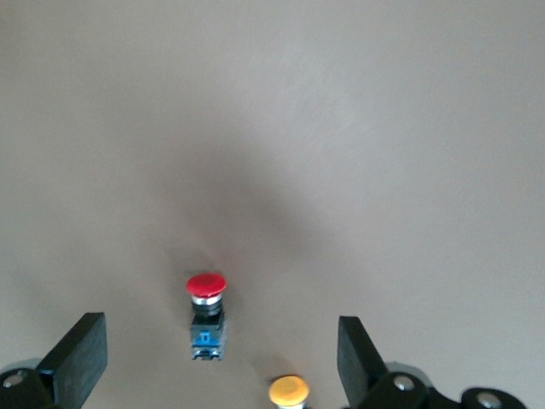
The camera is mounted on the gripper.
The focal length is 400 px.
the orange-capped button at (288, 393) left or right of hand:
right
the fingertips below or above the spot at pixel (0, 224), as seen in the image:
below
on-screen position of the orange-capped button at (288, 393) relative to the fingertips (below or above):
below
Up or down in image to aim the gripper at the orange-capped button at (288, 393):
down
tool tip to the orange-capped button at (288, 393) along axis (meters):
0.20
